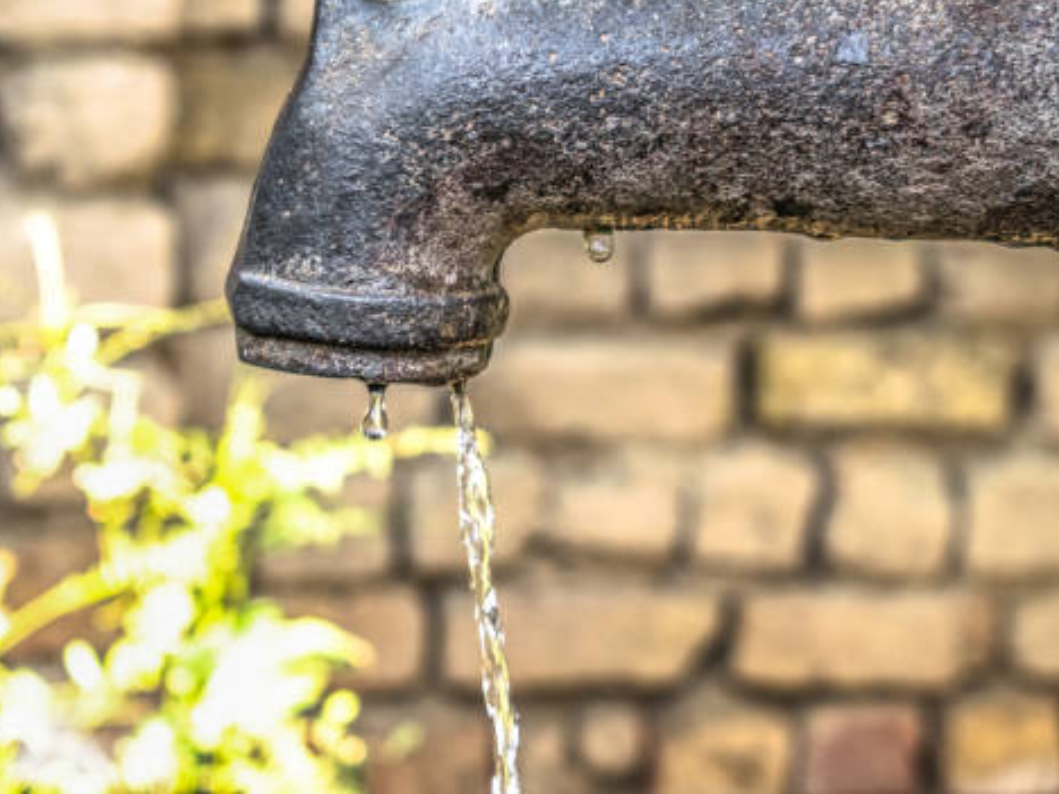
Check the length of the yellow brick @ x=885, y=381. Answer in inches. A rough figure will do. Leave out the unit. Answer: 7
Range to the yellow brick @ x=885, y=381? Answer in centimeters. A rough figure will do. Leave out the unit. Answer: 171
